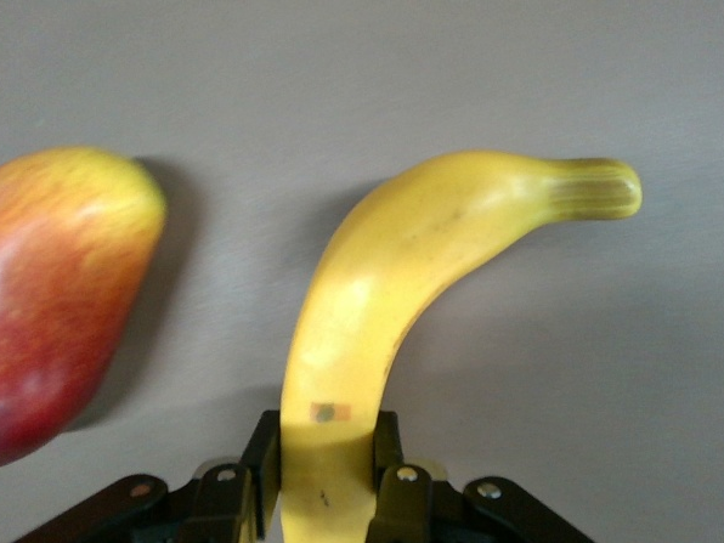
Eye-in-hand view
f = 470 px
Between the surface at (685, 318) and the banana located at (426, 273), the one that lies farther from the camera is the surface at (685, 318).
The camera's distance to the surface at (177, 153) comes out to 18.0 centimetres.
Of the surface at (532, 55) and the surface at (105, 204), the one nearer the lens is the surface at (105, 204).
